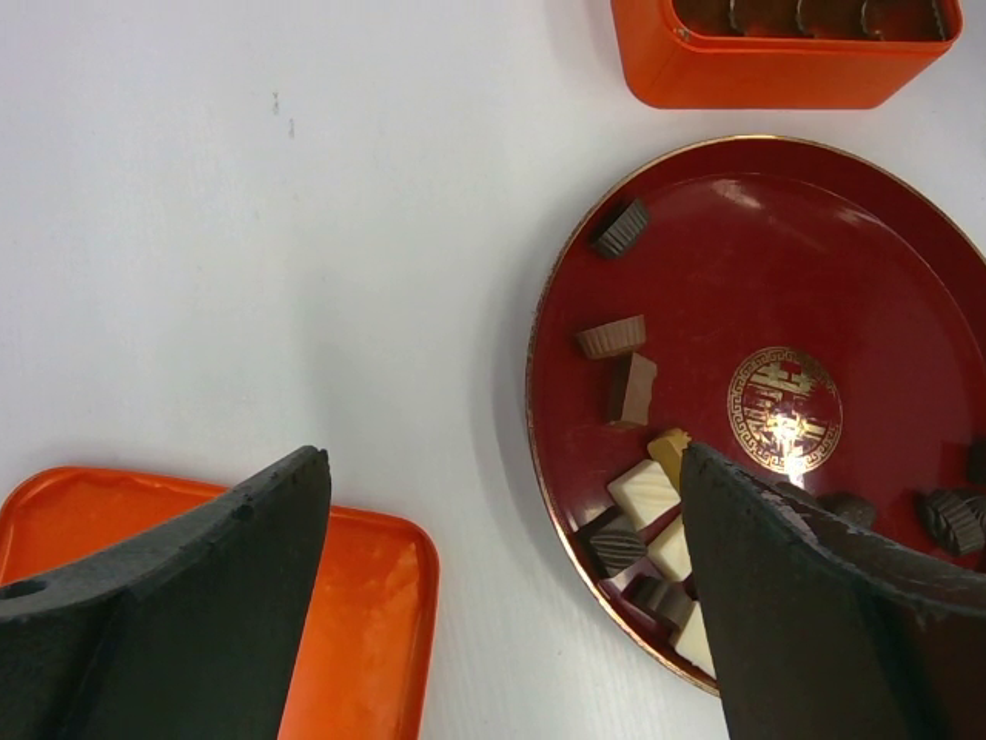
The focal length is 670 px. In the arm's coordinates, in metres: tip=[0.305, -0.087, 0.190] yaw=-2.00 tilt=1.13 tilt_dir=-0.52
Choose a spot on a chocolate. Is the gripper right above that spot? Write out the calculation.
Chocolate: at (633, 369)
Spot straight below the gripper: (441, 497)
Gap right in the picture ≈ 0.092 m
Gap up in the picture ≈ 0.061 m
Picture right, in the arm's axes = (cos(yaw), sin(yaw)) = (cos(-2.00), sin(-2.00)) = (-0.416, -0.909)
Picture up, in the arm's axes = (-sin(yaw), cos(yaw)) = (0.909, -0.416)
Move = gap right × picture right + gap up × picture up = 0.092 × (-0.416, -0.909) + 0.061 × (0.909, -0.416) = (0.017, -0.109) m
Goal = tip + move = (0.305, -0.087) + (0.017, -0.109) = (0.322, -0.196) m
Distance to move = √(0.017² + (-0.109)²) = 0.110 m
Lined up (within 0.02 m)? 0.110 ≥ 0.02, so no
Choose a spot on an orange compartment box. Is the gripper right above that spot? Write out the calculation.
Orange compartment box: at (689, 70)
Spot straight below the gripper: (441, 497)
Gap right in the picture ≈ 0.126 m
Gap up in the picture ≈ 0.224 m
Picture right, in the arm's axes = (cos(yaw), sin(yaw)) = (cos(-2.00), sin(-2.00)) = (-0.416, -0.909)
Picture up, in the arm's axes = (-sin(yaw), cos(yaw)) = (0.909, -0.416)
Move = gap right × picture right + gap up × picture up = 0.126 × (-0.416, -0.909) + 0.224 × (0.909, -0.416) = (0.151, -0.208) m
Goal = tip + move = (0.305, -0.087) + (0.151, -0.208) = (0.456, -0.295) m
Distance to move = √(0.151² + (-0.208)²) = 0.257 m
Lined up (within 0.02 m)? 0.257 ≥ 0.02, so no
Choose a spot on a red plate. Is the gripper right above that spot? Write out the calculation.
Red plate: at (797, 270)
Spot straight below the gripper: (441, 497)
Gap right in the picture ≈ 0.202 m
Gap up in the picture ≈ 0.128 m
Picture right, in the arm's axes = (cos(yaw), sin(yaw)) = (cos(-2.00), sin(-2.00)) = (-0.416, -0.909)
Picture up, in the arm's axes = (-sin(yaw), cos(yaw)) = (0.909, -0.416)
Move = gap right × picture right + gap up × picture up = 0.202 × (-0.416, -0.909) + 0.128 × (0.909, -0.416) = (0.032, -0.237) m
Goal = tip + move = (0.305, -0.087) + (0.032, -0.237) = (0.337, -0.324) m
Distance to move = √(0.032² + (-0.237)²) = 0.239 m
Lined up (within 0.02 m)? 0.239 ≥ 0.02, so no
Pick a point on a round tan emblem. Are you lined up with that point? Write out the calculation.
Round tan emblem: at (784, 400)
Spot straight below the gripper: (441, 497)
Gap right in the picture ≈ 0.185 m
Gap up in the picture ≈ 0.052 m
Picture right, in the arm's axes = (cos(yaw), sin(yaw)) = (cos(-2.00), sin(-2.00)) = (-0.416, -0.909)
Picture up, in the arm's axes = (-sin(yaw), cos(yaw)) = (0.909, -0.416)
Move = gap right × picture right + gap up × picture up = 0.185 × (-0.416, -0.909) + 0.052 × (0.909, -0.416) = (-0.030, -0.190) m
Goal = tip + move = (0.305, -0.087) + (-0.030, -0.190) = (0.275, -0.277) m
Distance to move = √((-0.030)² + (-0.190)²) = 0.192 m
Lined up (within 0.02 m)? 0.192 ≥ 0.02, so no
